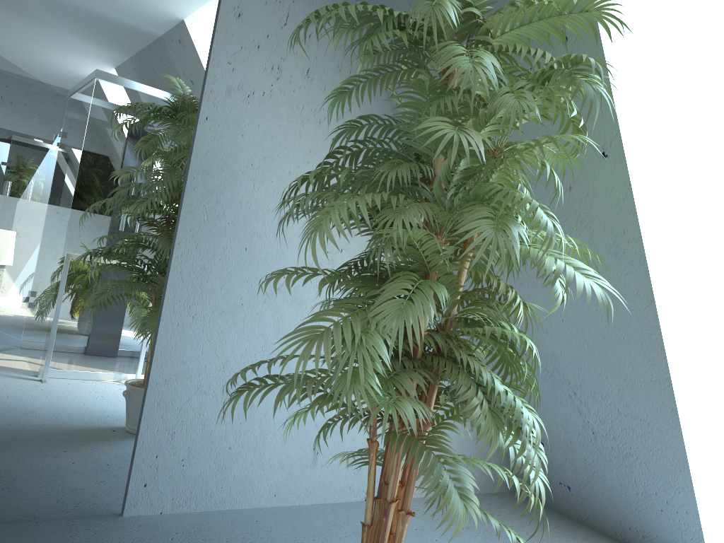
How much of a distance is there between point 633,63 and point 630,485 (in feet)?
6.08

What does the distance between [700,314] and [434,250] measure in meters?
1.45

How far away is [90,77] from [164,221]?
556 millimetres

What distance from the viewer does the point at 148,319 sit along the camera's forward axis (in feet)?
7.75

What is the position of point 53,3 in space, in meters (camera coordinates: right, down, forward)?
(-1.03, -0.89, 2.08)

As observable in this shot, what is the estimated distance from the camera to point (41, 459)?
7.21ft

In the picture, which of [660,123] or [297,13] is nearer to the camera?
[660,123]

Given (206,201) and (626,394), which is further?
(626,394)

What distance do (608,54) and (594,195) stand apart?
1.61 ft

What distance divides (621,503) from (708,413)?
674mm

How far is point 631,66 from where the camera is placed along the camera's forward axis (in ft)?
6.68

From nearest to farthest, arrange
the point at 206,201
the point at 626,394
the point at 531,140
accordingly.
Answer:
the point at 531,140
the point at 206,201
the point at 626,394

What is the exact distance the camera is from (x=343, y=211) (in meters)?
1.35

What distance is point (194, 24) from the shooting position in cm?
235

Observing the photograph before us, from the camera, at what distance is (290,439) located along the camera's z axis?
108 inches

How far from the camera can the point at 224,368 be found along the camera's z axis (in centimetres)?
254

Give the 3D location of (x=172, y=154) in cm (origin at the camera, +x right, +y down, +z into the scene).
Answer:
(-71, -44, 235)

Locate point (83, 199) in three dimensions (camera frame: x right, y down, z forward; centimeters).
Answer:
(-97, -25, 219)

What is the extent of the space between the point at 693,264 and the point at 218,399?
192 centimetres

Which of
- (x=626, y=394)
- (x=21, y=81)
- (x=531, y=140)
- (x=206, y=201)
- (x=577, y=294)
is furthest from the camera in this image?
(x=626, y=394)

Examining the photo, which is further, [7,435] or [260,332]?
[260,332]

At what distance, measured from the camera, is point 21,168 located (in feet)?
6.82

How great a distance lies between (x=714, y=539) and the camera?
8.80 feet
